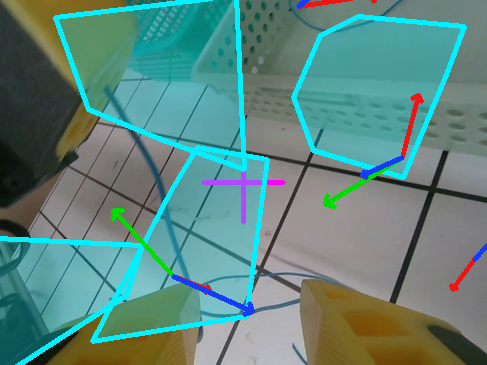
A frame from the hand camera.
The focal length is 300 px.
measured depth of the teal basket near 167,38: 28.8cm.
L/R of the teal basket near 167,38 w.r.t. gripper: Left.
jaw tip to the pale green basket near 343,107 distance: 16.1cm.
